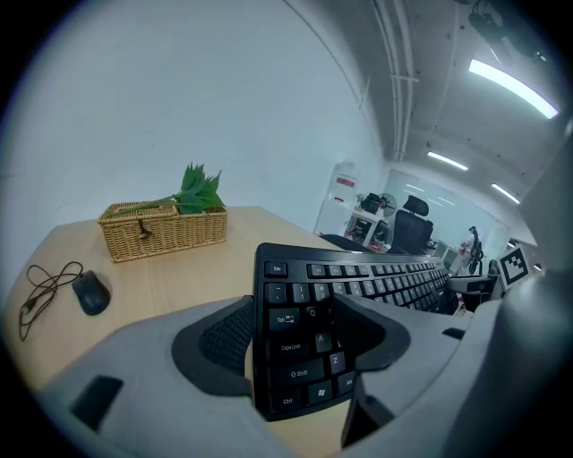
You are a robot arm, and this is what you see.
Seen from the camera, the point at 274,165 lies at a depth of 782 mm.
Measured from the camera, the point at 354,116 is 1222 mm away.
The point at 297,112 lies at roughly 707 mm from the camera.
